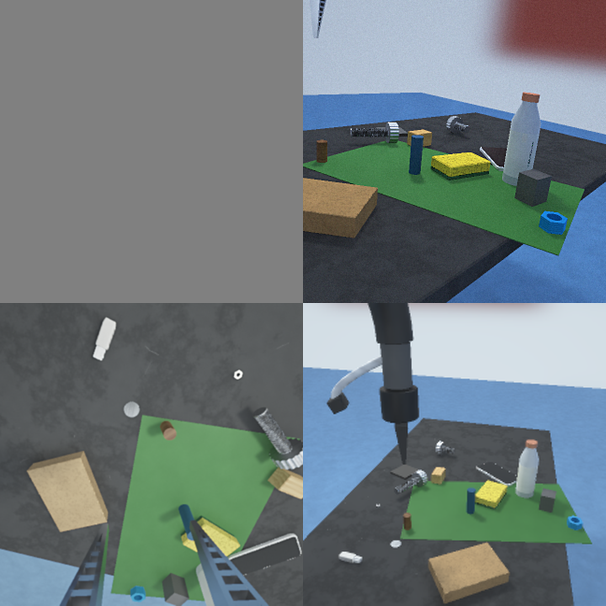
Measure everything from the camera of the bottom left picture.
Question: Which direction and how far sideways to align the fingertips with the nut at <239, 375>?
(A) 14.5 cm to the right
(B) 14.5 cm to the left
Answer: A

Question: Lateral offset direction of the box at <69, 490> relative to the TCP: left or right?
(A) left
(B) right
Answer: A

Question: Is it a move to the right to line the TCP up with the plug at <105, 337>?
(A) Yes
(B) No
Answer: B

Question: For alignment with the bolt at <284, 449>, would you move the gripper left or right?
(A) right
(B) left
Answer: A

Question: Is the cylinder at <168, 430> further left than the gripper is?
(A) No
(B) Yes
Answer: A

